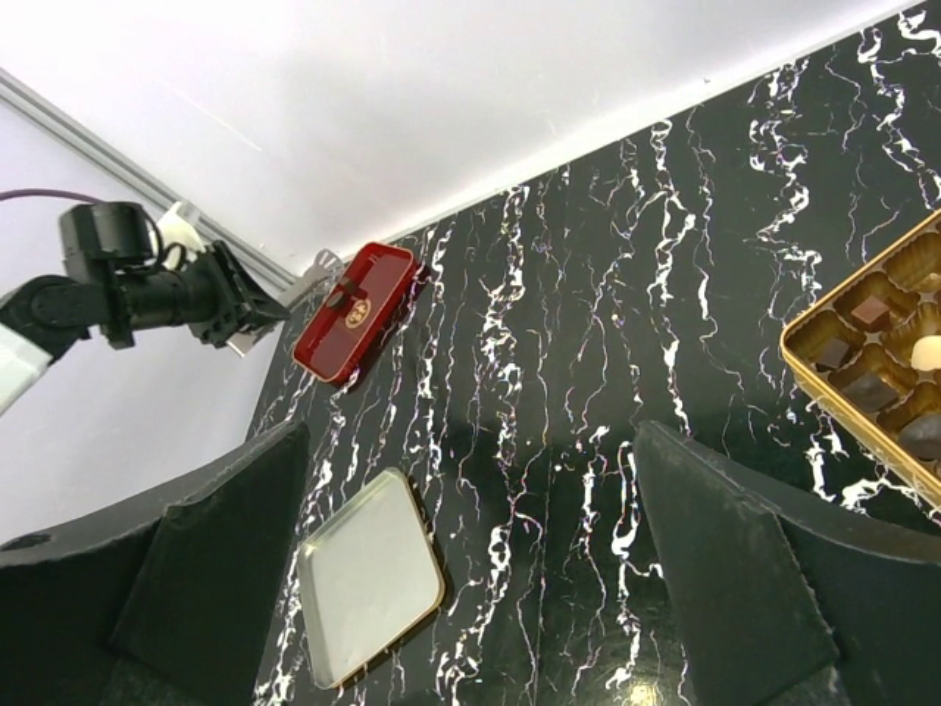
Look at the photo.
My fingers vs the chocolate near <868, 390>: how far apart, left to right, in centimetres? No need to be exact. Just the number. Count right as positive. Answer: 28
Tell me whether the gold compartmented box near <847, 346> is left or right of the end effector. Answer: right
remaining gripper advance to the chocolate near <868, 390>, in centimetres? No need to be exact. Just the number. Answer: 16
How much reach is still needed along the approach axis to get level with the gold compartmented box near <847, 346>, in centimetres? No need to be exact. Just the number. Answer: 20
